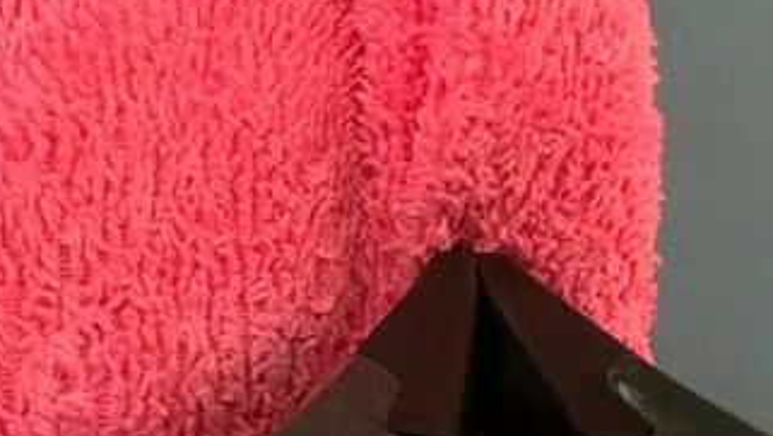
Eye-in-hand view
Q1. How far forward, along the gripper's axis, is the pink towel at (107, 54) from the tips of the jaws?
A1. Around 1.2 cm

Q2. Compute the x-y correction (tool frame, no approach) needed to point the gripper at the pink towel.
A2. 5.1 cm to the left, 3.2 cm up

